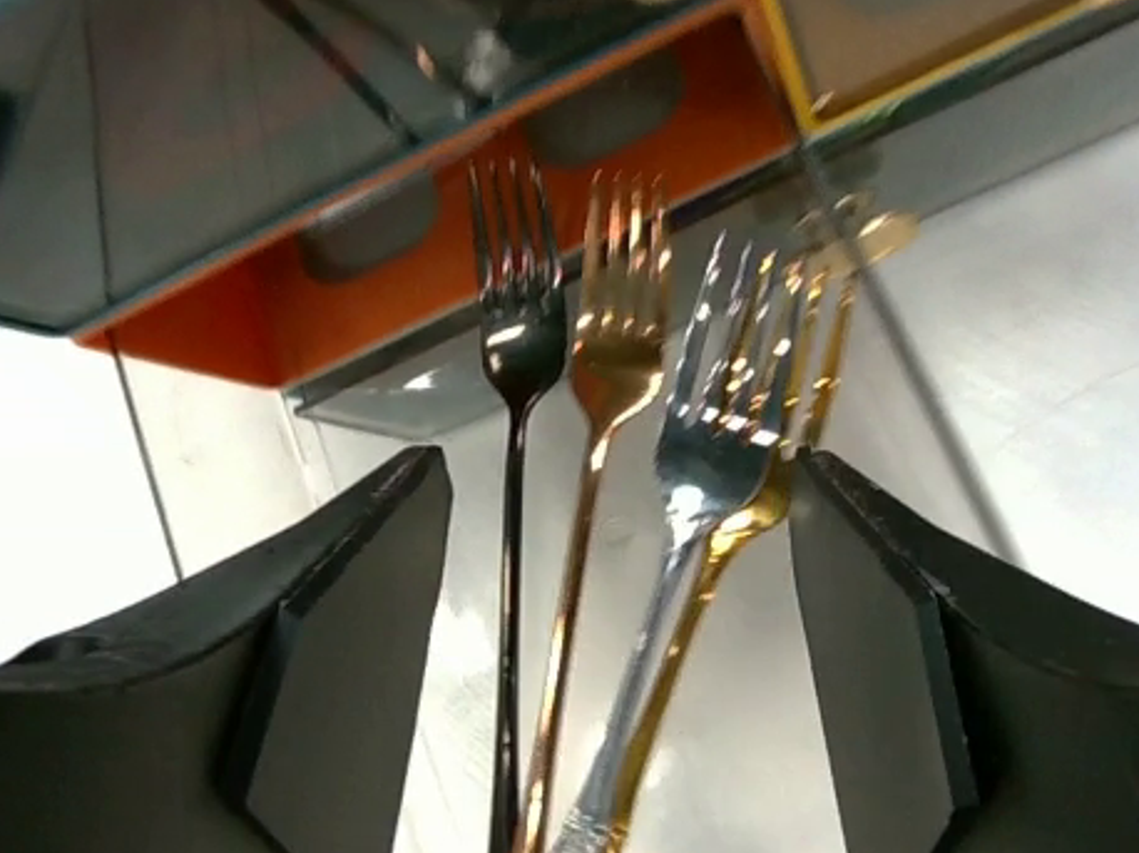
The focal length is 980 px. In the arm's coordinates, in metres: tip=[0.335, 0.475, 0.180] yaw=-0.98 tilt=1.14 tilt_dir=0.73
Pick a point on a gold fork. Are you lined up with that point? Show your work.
Gold fork: at (617, 336)
Where the gripper would land, going straight down: (714, 508)
Offset right in the image ≈ -0.027 m
Offset up in the image ≈ 0.043 m
Image right, in the arm's axes = (cos(yaw), sin(yaw)) = (cos(-0.98), sin(-0.98)) = (0.557, -0.830)
Image up, in the arm's axes = (-sin(yaw), cos(yaw)) = (0.830, 0.557)
Move = offset right × image right + offset up × image up = -0.027 × (0.557, -0.830) + 0.043 × (0.830, 0.557) = (0.021, 0.046) m
New position = tip + move = (0.335, 0.475) + (0.021, 0.046) = (0.356, 0.521) m
Length of the move = √(0.021² + 0.046²) = 0.051 m
Lined up (within 0.02 m)? 0.051 ≥ 0.02, so no
